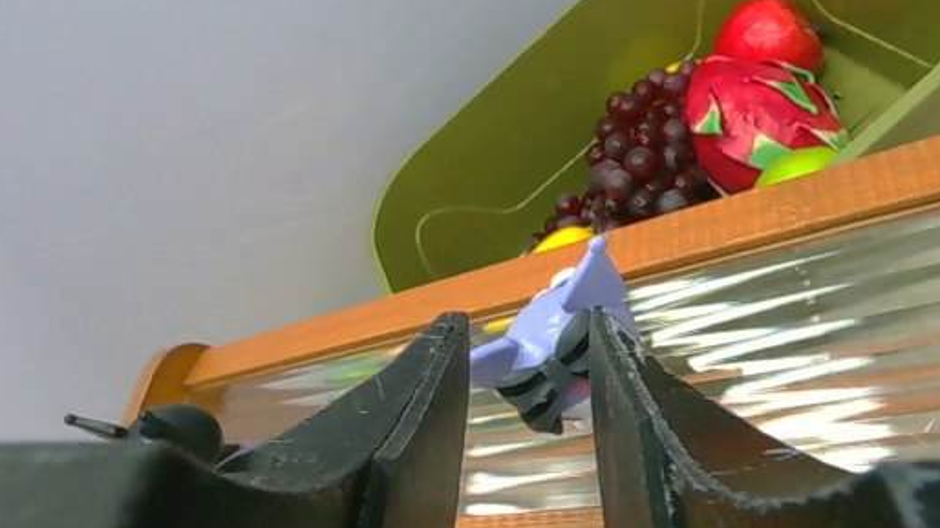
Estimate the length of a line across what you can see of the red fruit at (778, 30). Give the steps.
Actual span: about 6.5 cm
Edge pixels: (727, 21), (817, 37)
Apparent span = sqrt((817 - 727)^2 + (37 - 21)^2) = 91 px
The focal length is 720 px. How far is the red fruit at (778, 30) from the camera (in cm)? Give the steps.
Depth = focal length * actual span / apparent span = 720 * 6.5 / 91 = 51.4 cm
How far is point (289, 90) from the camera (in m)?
0.558
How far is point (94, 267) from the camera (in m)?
0.525
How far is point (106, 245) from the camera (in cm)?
52.6
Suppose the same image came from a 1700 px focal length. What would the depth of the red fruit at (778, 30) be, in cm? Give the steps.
Depth = focal length * actual span / apparent span = 1700 * 6.5 / 91 = 121.4 cm
